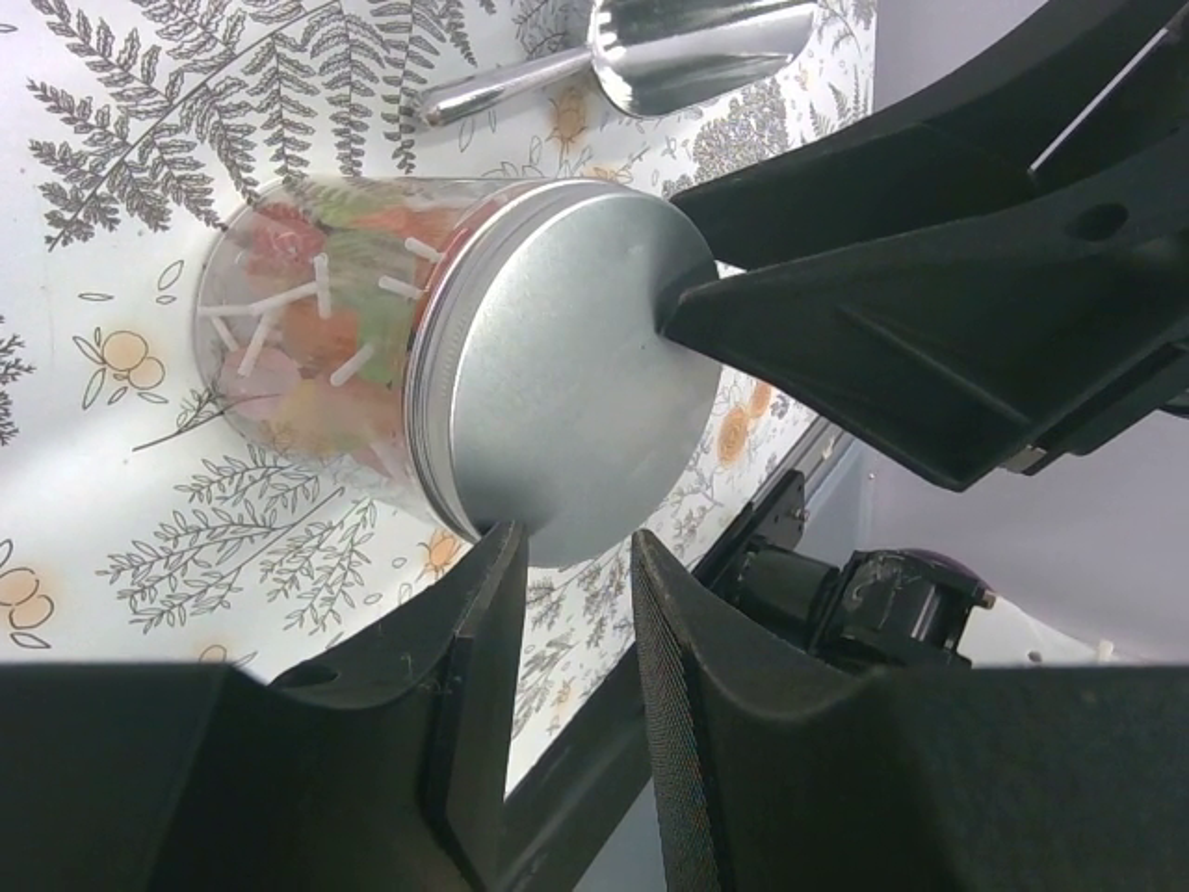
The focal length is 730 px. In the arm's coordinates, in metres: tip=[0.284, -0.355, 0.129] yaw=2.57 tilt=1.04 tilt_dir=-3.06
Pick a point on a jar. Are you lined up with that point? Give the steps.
Jar: pixel (443, 344)
Spot straight below the gripper: (295, 450)
Gap right in the image ≈ -0.016 m (measured parallel to the ground, though from here the point appears right of the landing spot)
Gap up in the image ≈ 0.041 m
Image right, in the arm's axes = (cos(yaw), sin(yaw)) = (cos(2.57), sin(2.57)) = (-0.841, 0.541)
Image up, in the arm's axes = (-sin(yaw), cos(yaw)) = (-0.541, -0.841)
Move = gap right * image right + gap up * image up = -0.016 * (-0.841, 0.541) + 0.041 * (-0.541, -0.841) = (-0.009, -0.043) m
New position = tip + move = (0.284, -0.355) + (-0.009, -0.043) = (0.275, -0.398) m
Length of the move = sqrt((-0.009)^2 + (-0.043)^2) = 0.044 m
Lined up (within 0.02 m)? 0.044 >= 0.02, so no
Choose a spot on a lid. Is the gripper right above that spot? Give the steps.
Lid: pixel (554, 417)
Spot straight below the gripper: (295, 450)
Gap right in the image ≈ 0.006 m
Gap up in the image ≈ 0.024 m
Image right, in the arm's axes = (cos(yaw), sin(yaw)) = (cos(2.57), sin(2.57)) = (-0.841, 0.541)
Image up, in the arm's axes = (-sin(yaw), cos(yaw)) = (-0.541, -0.841)
Move = gap right * image right + gap up * image up = 0.006 * (-0.841, 0.541) + 0.024 * (-0.541, -0.841) = (-0.018, -0.017) m
New position = tip + move = (0.284, -0.355) + (-0.018, -0.017) = (0.266, -0.372) m
Length of the move = sqrt((-0.018)^2 + (-0.017)^2) = 0.025 m
Lined up (within 0.02 m)? 0.025 >= 0.02, so no
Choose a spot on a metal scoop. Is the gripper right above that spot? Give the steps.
Metal scoop: pixel (662, 56)
Spot straight below the gripper: (295, 450)
Gap right in the image ≈ 0.150 m
Gap up in the image ≈ 0.119 m
Image right, in the arm's axes = (cos(yaw), sin(yaw)) = (cos(2.57), sin(2.57)) = (-0.841, 0.541)
Image up, in the arm's axes = (-sin(yaw), cos(yaw)) = (-0.541, -0.841)
Move = gap right * image right + gap up * image up = 0.150 * (-0.841, 0.541) + 0.119 * (-0.541, -0.841) = (-0.191, -0.019) m
New position = tip + move = (0.284, -0.355) + (-0.191, -0.019) = (0.093, -0.374) m
Length of the move = sqrt((-0.191)^2 + (-0.019)^2) = 0.192 m
Lined up (within 0.02 m)? 0.192 >= 0.02, so no
